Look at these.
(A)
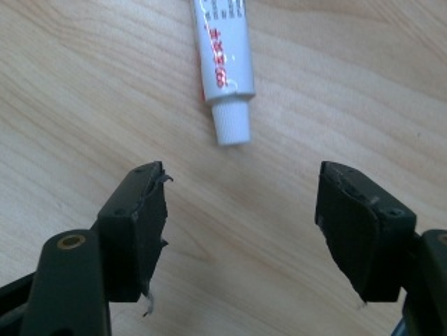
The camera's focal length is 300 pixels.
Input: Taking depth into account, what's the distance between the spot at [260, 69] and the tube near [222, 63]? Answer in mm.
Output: 27
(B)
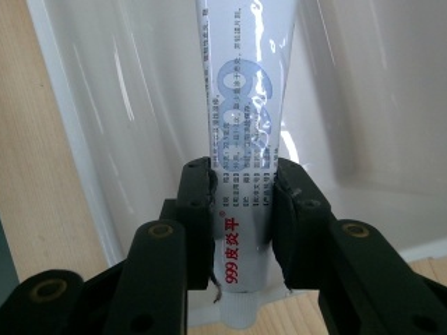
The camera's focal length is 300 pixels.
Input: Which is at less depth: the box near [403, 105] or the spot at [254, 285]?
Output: spot at [254, 285]
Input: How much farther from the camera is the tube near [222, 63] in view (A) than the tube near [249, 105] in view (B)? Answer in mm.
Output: 26
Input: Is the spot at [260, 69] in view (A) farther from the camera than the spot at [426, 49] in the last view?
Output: no
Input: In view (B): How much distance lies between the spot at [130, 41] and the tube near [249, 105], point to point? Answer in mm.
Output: 188
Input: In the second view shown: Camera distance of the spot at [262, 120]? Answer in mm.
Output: 88
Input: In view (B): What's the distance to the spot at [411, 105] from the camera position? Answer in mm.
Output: 243
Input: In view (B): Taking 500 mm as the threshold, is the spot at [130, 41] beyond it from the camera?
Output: no
